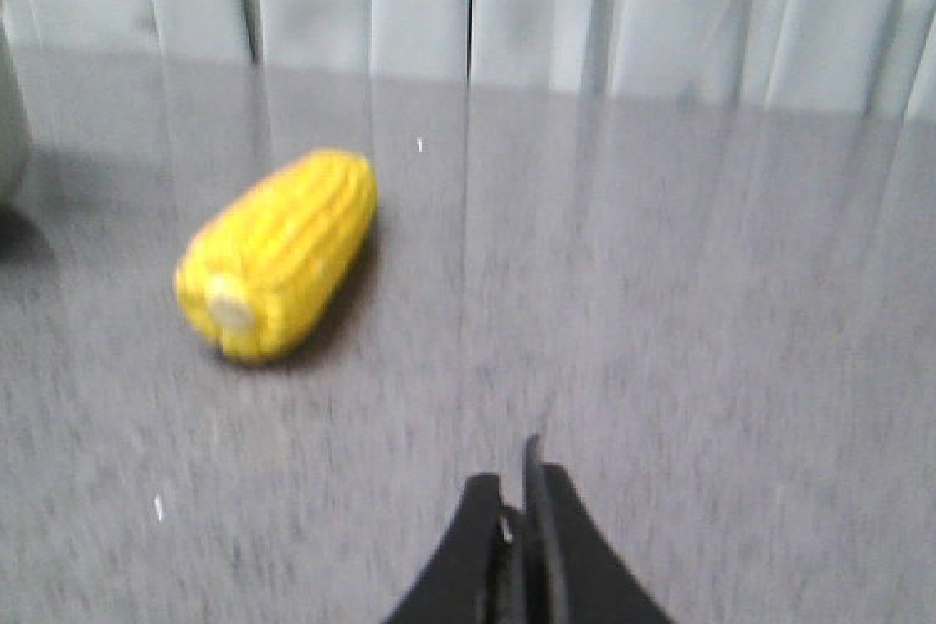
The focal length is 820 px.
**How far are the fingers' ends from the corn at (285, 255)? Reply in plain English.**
Right now, the corn at (285, 255) is 8.3 in from the gripper tips.

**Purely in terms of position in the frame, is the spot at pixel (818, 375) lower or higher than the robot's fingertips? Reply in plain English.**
In the frame, the spot at pixel (818, 375) appears higher than the robot's fingertips.

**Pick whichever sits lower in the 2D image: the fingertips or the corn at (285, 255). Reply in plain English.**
In the 2D image, the fingertips appear lower than the corn at (285, 255).

